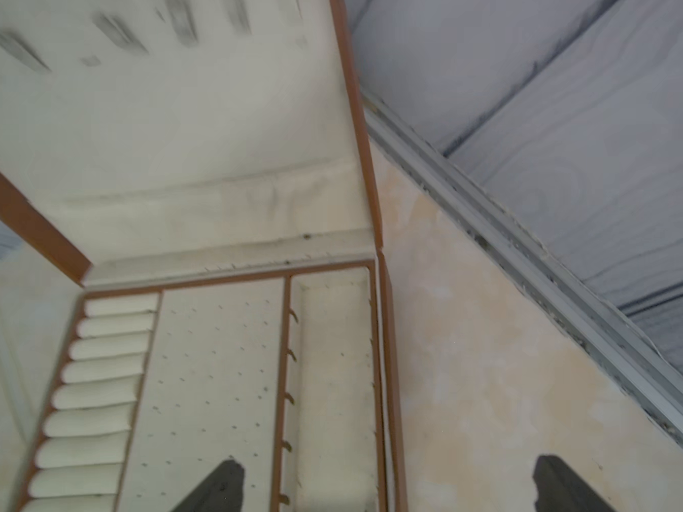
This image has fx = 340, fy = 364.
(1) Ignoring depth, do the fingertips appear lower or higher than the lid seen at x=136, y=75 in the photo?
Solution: lower
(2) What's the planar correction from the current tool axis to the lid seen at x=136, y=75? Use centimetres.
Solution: left: 12.0 centimetres, up: 9.3 centimetres
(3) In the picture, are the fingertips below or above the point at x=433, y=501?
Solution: above
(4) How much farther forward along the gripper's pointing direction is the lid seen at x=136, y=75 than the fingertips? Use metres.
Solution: 0.118 metres
